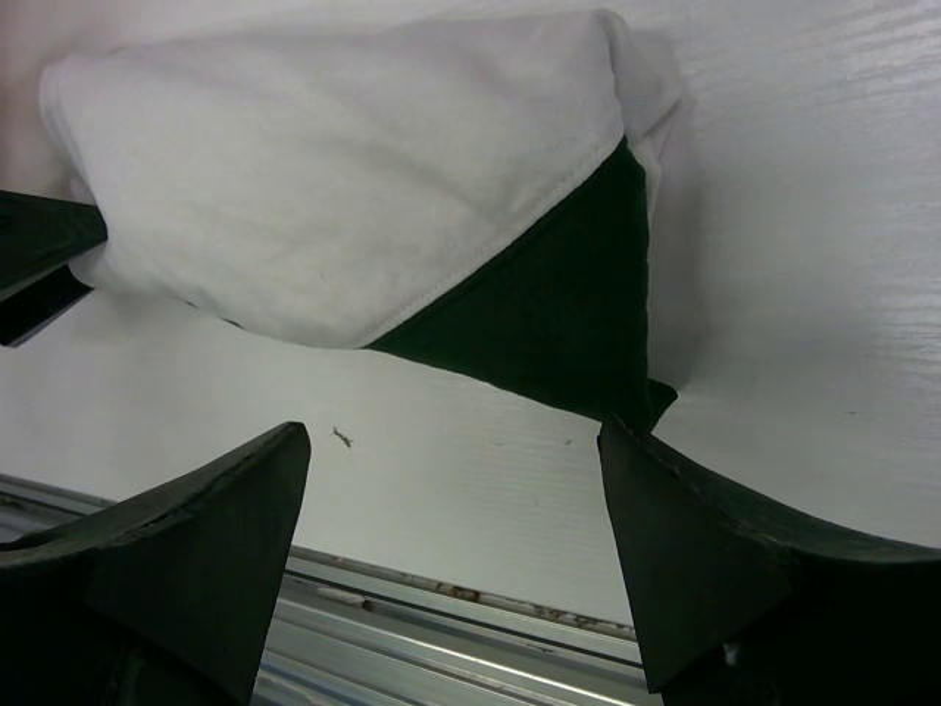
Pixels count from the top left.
my fingertips and the white cloth at x=302, y=184: how far apart? 0.091 m
